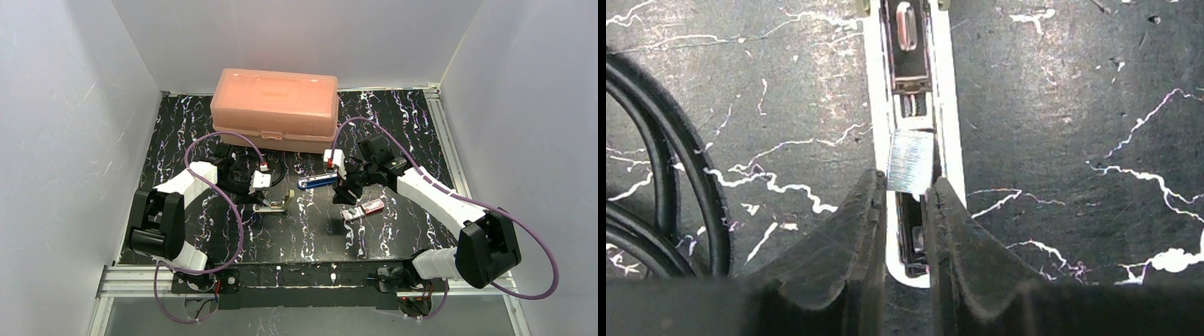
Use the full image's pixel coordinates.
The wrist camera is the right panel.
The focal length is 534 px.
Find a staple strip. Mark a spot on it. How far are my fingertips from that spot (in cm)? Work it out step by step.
Where the fingertips would meet: at (907, 183), depth ≈ 14.9 cm
Staple strip: at (911, 163), depth ≈ 14.6 cm
Ahead = object depth - fingertip depth = 14.6 - 14.9 = -0.3 cm
Right of the fingertips ≈ 0.1 cm
Down from the fingertips ≈ -0.6 cm
Distance = sqrt(ahead^2 + right^2 + down^2) = sqrt((-0.3)^2 + 0.1^2 + (-0.6)^2) = 0.7 cm
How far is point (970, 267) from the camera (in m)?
0.081
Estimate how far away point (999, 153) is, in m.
0.193
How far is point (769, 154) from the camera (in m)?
0.193
